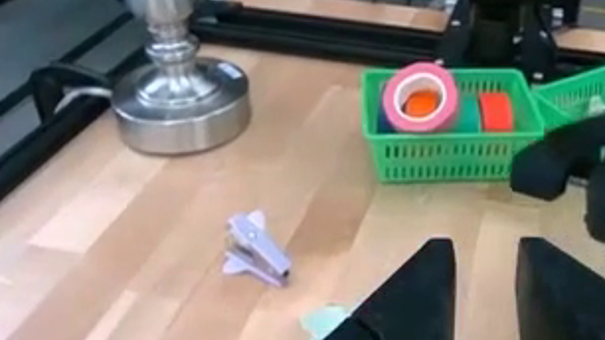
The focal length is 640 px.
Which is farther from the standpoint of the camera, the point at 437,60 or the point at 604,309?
the point at 437,60

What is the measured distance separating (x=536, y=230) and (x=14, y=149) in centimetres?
45.2

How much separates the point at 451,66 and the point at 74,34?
8.031 feet

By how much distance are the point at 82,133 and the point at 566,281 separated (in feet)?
2.051

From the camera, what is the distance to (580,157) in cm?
35.0

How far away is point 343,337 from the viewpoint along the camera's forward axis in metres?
0.070

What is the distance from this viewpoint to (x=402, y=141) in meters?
0.523

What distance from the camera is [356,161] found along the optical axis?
0.595 m

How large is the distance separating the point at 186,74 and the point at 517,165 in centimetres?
34.7

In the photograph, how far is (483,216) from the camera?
20.54 inches

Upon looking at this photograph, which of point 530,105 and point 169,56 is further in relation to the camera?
point 169,56

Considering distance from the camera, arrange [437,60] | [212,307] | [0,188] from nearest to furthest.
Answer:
[212,307] → [0,188] → [437,60]

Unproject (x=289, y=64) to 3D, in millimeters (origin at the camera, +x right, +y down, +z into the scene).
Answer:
(-12, -122, 752)

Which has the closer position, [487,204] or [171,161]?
[487,204]

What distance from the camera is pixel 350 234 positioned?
517 mm

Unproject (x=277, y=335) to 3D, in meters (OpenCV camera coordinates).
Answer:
(-0.014, 0.111, 0.443)

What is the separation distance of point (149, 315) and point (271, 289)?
0.273ft

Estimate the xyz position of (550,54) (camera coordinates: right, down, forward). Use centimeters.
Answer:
(26.9, -12.6, 65.8)

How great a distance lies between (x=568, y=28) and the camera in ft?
2.639

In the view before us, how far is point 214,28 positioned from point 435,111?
37.7 cm

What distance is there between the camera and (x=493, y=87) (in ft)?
1.925

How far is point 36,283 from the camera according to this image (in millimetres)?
499

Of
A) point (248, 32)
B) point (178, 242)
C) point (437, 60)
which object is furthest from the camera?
point (248, 32)
